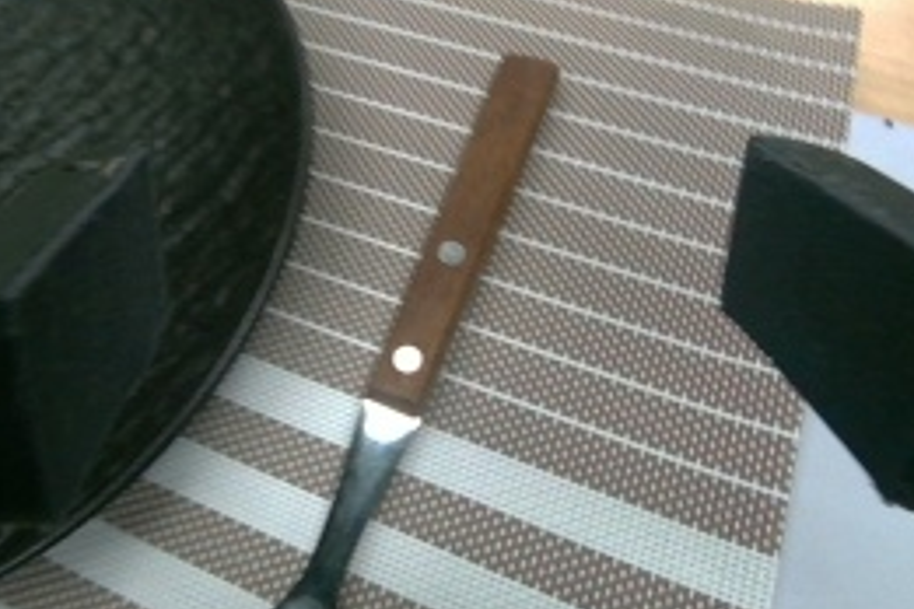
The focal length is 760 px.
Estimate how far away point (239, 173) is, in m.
0.182
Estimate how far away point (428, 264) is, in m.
0.177
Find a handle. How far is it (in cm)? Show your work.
Position in the image: (478, 194)
Endpoints: (434, 220), (492, 244)
Apparent size = √((492 - 434)² + (244 - 220)²) = 63 px
Physical size ≈ 1.5 cm
Depth = focal length × physical size / apparent size = 760 × 1.5 / 63 = 18.1 cm
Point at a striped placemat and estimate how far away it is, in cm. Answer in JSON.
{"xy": [590, 495], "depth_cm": 15.9}
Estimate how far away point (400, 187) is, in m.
0.199
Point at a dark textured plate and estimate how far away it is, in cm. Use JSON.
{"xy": [12, 22], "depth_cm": 22.2}
